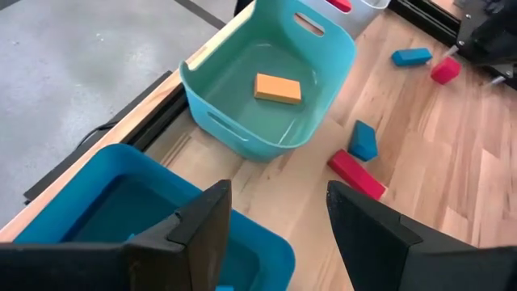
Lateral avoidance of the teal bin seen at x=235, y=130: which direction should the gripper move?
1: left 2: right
2
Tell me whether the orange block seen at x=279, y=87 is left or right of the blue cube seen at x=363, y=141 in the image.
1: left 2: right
1
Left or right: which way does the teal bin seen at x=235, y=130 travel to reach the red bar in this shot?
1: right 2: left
1
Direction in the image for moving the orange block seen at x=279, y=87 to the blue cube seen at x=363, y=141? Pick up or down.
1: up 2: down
2
